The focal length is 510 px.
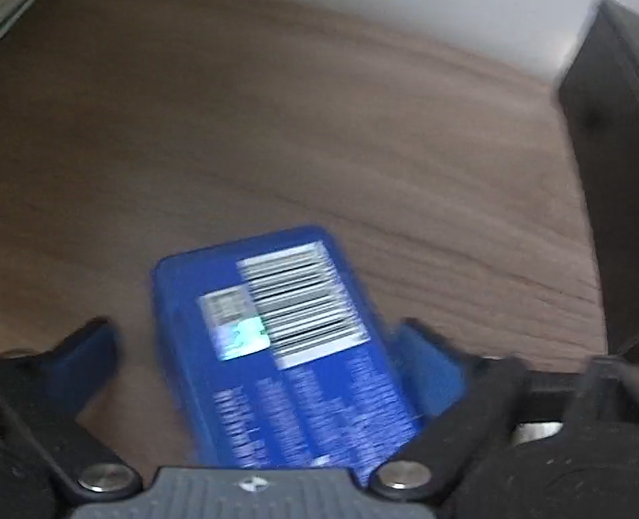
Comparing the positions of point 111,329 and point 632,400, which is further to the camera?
point 111,329

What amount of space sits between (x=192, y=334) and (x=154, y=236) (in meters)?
0.065

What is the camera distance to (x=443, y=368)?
120mm

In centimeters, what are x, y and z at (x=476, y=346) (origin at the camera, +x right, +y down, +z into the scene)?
(5.9, 3.3, 18.1)

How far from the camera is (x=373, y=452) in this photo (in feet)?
0.394

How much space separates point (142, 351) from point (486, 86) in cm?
24.3

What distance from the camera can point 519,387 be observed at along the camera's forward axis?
0.305 feet

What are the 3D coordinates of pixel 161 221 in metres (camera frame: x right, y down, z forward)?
(-0.059, -0.014, 0.184)

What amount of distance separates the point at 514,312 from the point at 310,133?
119 mm

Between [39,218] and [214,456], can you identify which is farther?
[39,218]

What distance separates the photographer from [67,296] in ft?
0.521

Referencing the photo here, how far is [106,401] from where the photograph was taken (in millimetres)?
143

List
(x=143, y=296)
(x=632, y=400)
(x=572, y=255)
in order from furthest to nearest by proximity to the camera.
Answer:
(x=572, y=255)
(x=143, y=296)
(x=632, y=400)

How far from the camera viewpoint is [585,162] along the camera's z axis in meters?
0.240

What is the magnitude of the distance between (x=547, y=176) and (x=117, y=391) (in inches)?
8.77

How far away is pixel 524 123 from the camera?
0.266m

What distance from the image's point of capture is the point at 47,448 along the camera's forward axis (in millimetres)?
64

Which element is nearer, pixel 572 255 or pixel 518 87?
pixel 572 255

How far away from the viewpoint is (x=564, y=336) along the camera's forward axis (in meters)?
0.190

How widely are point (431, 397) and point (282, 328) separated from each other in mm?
44

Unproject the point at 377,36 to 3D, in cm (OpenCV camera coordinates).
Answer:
(3.8, -13.6, 28.9)

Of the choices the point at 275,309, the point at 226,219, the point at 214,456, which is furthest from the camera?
the point at 226,219

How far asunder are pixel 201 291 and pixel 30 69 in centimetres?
17.8
